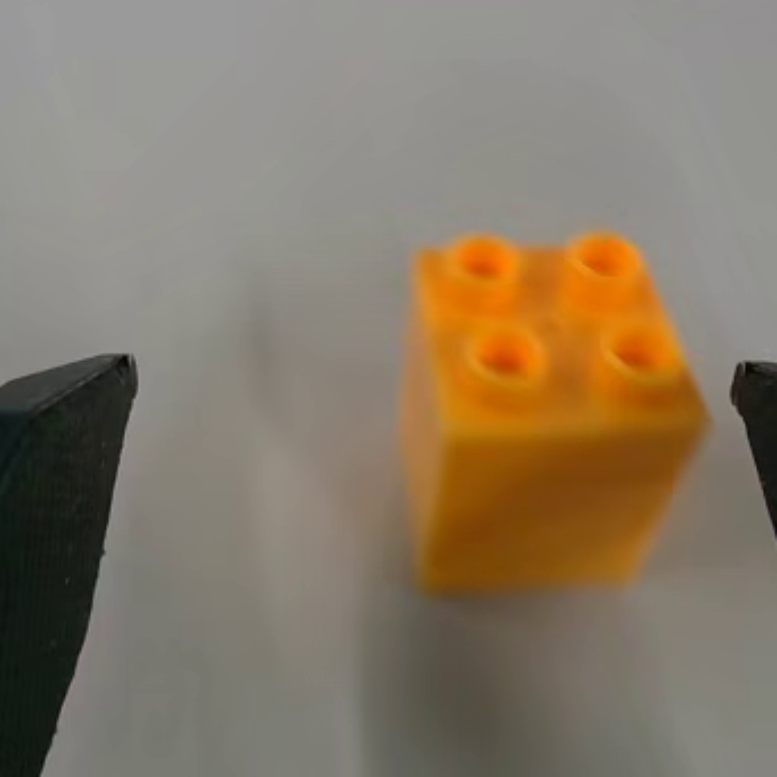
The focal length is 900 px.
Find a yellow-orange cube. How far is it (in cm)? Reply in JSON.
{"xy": [544, 411], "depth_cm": 9.8}
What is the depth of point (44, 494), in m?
0.074
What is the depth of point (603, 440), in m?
0.097
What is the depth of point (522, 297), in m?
0.113
